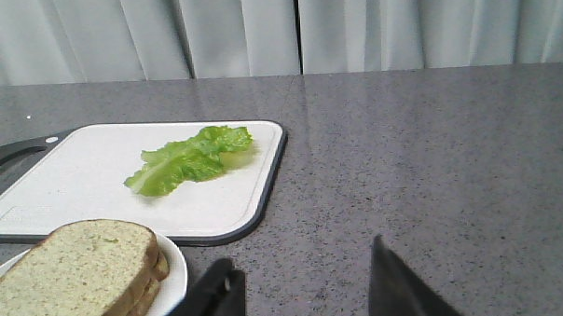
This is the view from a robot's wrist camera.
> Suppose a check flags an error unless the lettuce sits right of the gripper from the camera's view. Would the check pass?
No
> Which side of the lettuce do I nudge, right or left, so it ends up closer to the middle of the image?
Left
